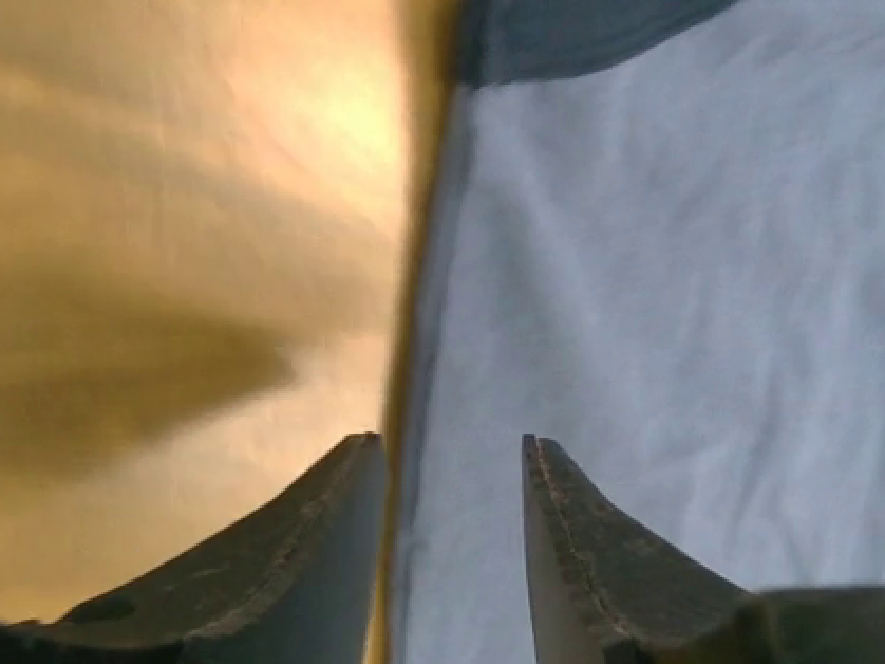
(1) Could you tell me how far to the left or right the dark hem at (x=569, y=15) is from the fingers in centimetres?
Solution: right by 2.4 cm
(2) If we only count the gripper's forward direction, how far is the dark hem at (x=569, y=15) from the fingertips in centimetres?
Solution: 7.7 cm
